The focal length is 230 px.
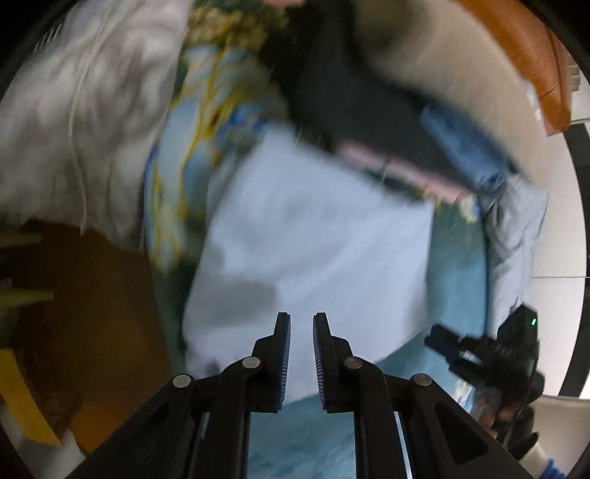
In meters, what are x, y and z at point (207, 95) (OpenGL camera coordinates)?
(-0.079, 0.143, -0.152)

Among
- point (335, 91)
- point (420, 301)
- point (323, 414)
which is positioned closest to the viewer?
point (335, 91)

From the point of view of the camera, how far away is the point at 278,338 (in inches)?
3.76

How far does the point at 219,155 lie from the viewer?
0.522 ft

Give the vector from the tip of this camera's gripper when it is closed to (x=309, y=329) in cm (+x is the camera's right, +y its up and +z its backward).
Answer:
(1.1, -2.5, -4.9)

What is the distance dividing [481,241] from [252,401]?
1.592 ft

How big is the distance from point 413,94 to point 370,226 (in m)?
0.132

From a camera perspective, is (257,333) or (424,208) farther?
(424,208)

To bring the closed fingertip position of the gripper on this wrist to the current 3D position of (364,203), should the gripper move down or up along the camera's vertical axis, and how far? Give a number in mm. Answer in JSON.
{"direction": "up", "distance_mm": 85}

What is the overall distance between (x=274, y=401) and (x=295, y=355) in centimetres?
11.2

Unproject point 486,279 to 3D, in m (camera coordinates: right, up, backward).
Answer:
(0.403, -0.048, -0.355)

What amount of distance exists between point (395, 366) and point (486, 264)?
1.088 ft

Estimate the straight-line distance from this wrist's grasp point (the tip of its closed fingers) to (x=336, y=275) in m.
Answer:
0.074

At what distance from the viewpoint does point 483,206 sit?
320 mm

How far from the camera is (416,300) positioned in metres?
0.237

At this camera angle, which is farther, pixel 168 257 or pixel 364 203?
pixel 364 203

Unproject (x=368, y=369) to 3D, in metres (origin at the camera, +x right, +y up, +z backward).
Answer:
(0.026, -0.041, -0.073)

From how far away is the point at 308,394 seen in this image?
17.1cm

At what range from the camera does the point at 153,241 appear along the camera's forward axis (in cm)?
14.8

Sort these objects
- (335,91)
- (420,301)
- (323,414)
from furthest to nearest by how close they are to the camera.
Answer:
(420,301) > (323,414) > (335,91)

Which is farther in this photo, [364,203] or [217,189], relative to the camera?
[364,203]

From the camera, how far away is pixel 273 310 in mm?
168

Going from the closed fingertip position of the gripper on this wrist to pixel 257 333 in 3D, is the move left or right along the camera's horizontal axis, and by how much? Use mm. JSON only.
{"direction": "left", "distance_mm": 29}

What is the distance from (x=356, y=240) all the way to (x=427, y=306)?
0.142 m

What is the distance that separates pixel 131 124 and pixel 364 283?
24.1cm

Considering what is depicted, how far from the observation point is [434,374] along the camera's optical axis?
0.865 ft

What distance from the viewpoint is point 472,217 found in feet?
1.083
